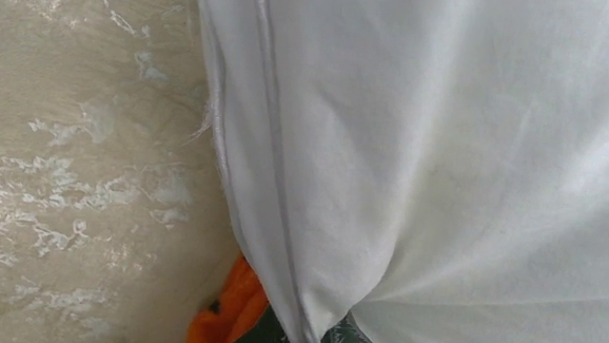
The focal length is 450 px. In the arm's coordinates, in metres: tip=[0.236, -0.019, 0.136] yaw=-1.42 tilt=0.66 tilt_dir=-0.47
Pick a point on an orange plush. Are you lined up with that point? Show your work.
Orange plush: at (223, 322)
Where the gripper would land, going straight down: (231, 204)
Offset right in the image: about -0.012 m
Offset up in the image: about -0.065 m
Image right, in the arm's axes = (cos(yaw), sin(yaw)) = (cos(-1.42), sin(-1.42)) = (0.150, -0.989)
Image up, in the arm's axes = (-sin(yaw), cos(yaw)) = (0.989, 0.150)
Move = offset right * image right + offset up * image up = -0.012 * (0.150, -0.989) + (-0.065) * (0.989, 0.150) = (-0.066, 0.002) m
Target = tip + move = (0.236, -0.019) + (-0.066, 0.002) = (0.170, -0.017) m
Length of the move = sqrt((-0.066)^2 + 0.002^2) = 0.066 m
Lined up (within 0.02 m)? 0.066 >= 0.02, so no
